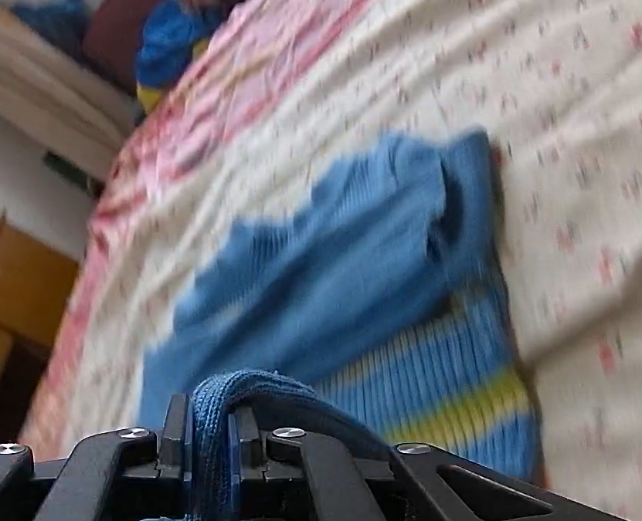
Judge whether the surface at (285, 294) lies more than 20 cm away from the camera. (yes/no)
Yes
Judge whether the surface at (236, 15) lies more than 53 cm away from the camera. (yes/no)
Yes
Judge whether the surface at (37, 101) lies more than 390 cm away from the camera. (yes/no)
No
Judge whether the surface at (83, 380) lies more than 50 cm away from the camera. (yes/no)
Yes
